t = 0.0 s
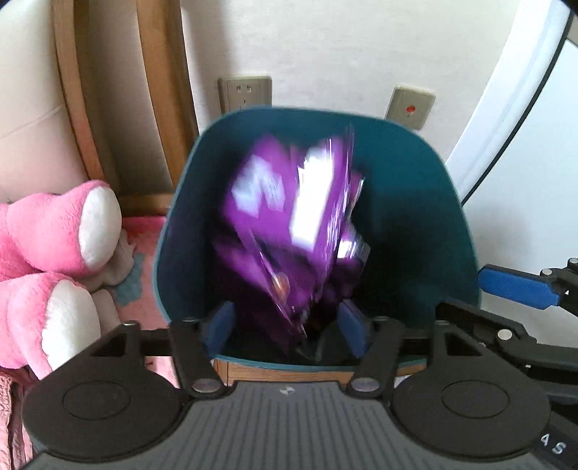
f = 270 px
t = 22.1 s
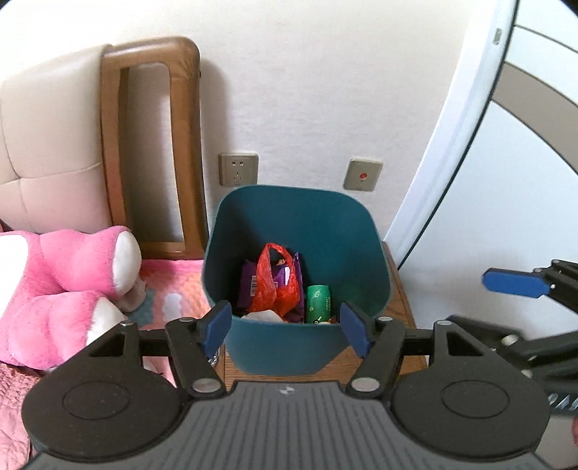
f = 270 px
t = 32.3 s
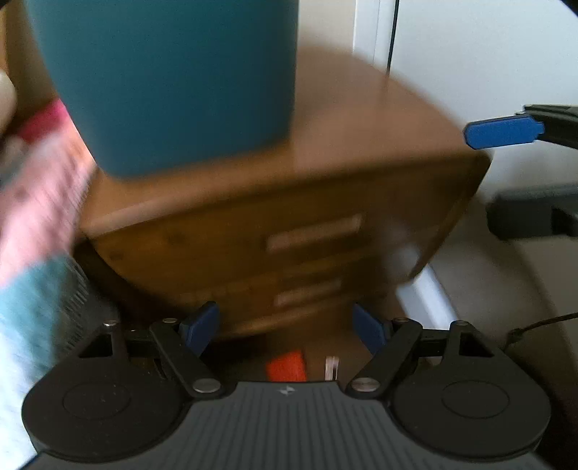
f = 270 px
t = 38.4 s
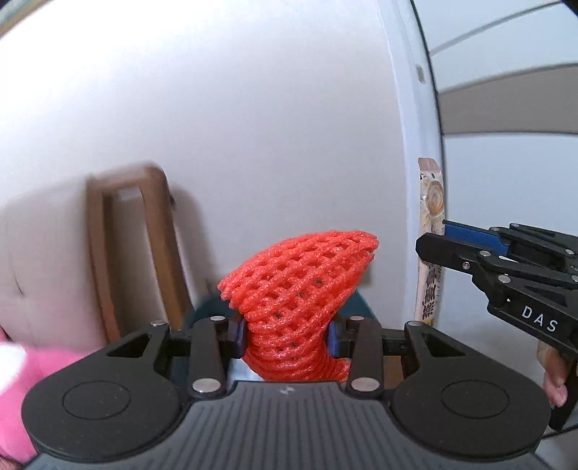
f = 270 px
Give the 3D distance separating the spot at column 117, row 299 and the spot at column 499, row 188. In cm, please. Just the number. 75.8
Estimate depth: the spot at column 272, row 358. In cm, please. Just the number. 10.4
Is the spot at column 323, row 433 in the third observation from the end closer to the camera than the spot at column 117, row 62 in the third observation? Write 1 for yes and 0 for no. 1
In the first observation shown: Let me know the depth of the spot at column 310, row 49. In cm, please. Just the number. 30.8
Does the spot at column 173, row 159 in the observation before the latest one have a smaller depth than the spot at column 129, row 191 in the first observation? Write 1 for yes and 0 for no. 1
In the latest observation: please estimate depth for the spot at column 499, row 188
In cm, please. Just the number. 37.4
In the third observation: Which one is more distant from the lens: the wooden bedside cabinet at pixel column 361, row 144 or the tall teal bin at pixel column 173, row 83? wooden bedside cabinet
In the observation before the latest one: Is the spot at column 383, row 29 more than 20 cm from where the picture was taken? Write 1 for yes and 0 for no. 1
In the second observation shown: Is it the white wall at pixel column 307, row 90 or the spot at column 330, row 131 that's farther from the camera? spot at column 330, row 131
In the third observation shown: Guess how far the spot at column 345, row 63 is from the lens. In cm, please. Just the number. 38.3
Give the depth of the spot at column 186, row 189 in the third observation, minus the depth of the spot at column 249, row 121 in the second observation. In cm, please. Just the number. -24.0
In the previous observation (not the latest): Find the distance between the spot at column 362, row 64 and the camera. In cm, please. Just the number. 38.1
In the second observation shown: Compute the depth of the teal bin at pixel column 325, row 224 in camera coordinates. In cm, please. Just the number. 43.0
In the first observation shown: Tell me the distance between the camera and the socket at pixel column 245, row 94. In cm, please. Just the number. 36.4
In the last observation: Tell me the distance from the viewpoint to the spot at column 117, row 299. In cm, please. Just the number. 45.3
